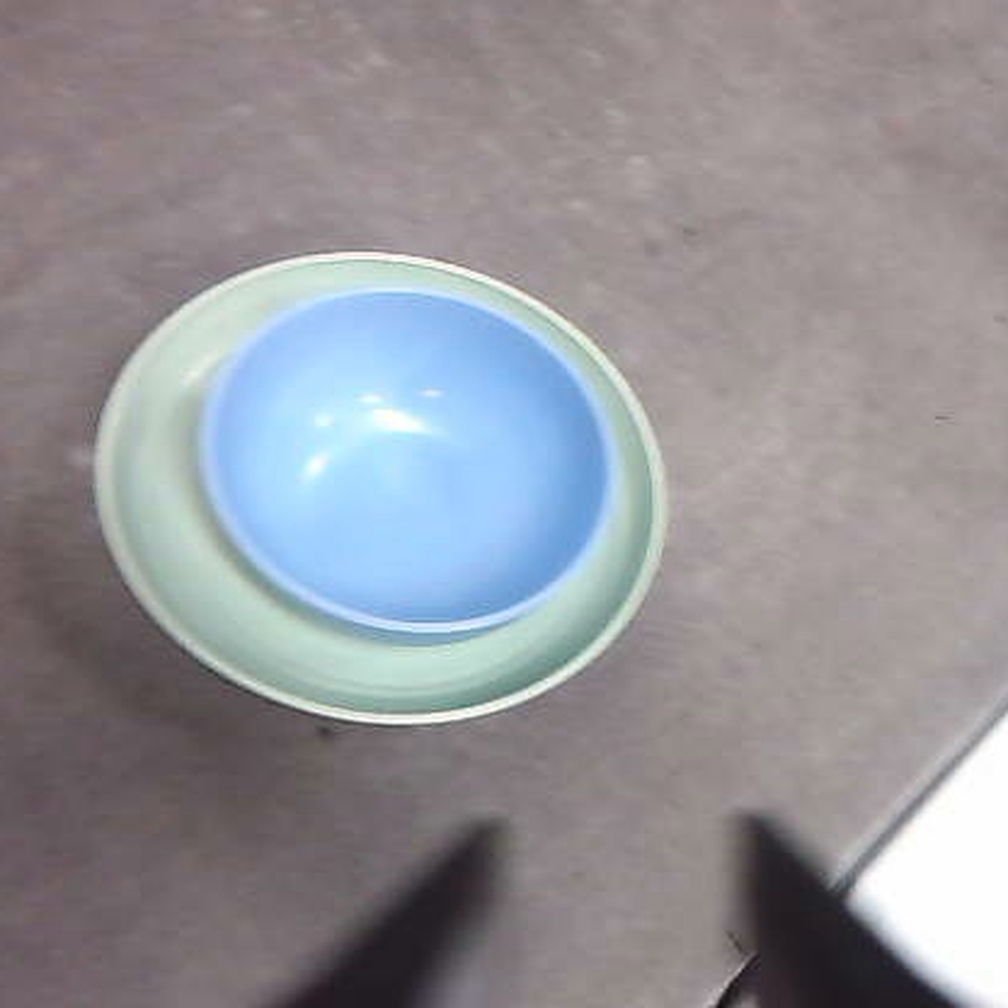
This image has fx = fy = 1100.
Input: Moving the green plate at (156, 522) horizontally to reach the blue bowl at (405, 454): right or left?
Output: right
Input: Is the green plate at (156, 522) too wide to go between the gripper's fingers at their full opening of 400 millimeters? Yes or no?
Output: no
